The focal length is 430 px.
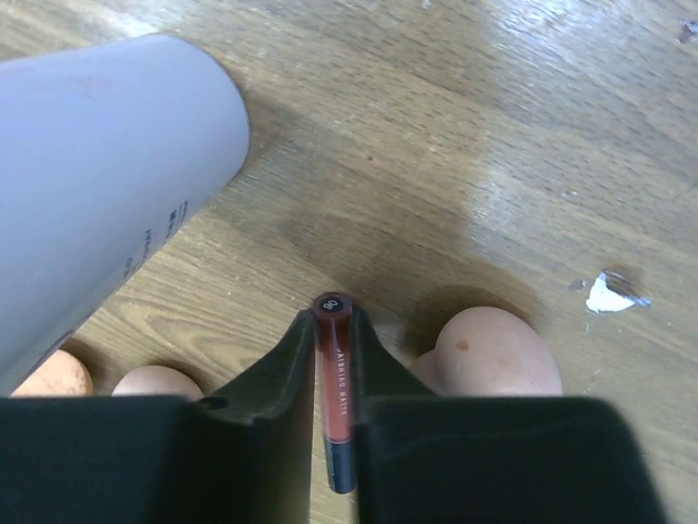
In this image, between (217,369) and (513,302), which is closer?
(513,302)

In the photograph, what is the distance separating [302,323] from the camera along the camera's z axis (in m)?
0.129

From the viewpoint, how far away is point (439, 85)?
0.105m

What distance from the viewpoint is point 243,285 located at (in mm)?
152

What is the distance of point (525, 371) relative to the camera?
0.114 meters

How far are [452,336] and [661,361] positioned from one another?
0.076m

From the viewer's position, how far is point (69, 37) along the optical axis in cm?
11.5

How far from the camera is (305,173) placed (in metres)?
0.124

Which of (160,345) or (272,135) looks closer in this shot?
(272,135)

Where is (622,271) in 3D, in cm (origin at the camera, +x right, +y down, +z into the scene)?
(8.0, 0.3, 12.4)

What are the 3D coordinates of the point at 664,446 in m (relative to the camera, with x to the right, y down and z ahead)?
(0.119, 0.070, 0.160)

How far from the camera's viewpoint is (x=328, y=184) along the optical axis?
0.125 metres

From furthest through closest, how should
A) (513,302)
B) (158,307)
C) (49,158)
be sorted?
(158,307) > (513,302) > (49,158)

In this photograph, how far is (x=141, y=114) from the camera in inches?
3.13

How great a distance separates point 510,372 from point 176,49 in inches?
4.59

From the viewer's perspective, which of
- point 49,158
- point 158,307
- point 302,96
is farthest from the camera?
point 158,307

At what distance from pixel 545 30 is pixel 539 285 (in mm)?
70

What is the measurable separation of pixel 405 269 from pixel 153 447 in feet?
0.361

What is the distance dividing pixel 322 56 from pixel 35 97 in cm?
6.4

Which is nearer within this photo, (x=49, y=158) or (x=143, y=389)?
(x=49, y=158)

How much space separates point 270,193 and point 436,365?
7.1cm

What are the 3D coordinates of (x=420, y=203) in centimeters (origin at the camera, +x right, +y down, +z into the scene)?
(2.1, -1.7, 12.3)

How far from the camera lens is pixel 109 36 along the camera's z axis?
0.113m
